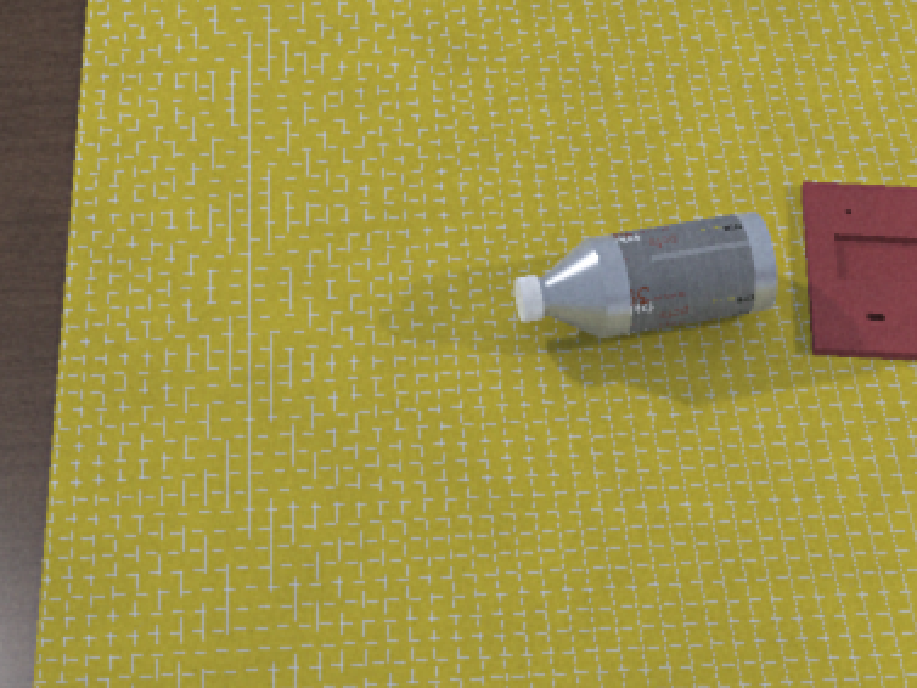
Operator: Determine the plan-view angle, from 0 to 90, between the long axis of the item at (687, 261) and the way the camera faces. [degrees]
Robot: 77
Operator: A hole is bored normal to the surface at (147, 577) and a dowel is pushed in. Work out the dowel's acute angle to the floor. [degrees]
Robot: 90
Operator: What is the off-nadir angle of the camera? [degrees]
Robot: 36
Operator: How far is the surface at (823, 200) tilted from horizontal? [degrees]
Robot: 0
